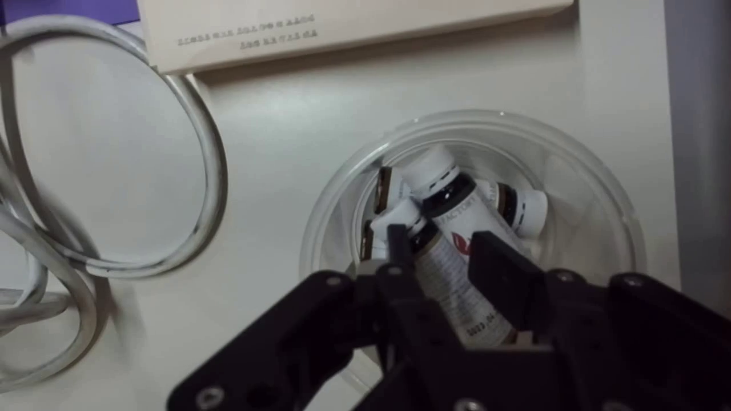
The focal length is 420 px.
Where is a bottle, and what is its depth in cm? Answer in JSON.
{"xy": [455, 204], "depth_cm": 17.8}
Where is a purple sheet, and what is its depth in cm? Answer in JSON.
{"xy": [112, 16], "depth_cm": 21.6}
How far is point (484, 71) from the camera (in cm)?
20.2
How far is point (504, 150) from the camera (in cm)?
20.5
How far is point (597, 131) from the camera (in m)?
0.202
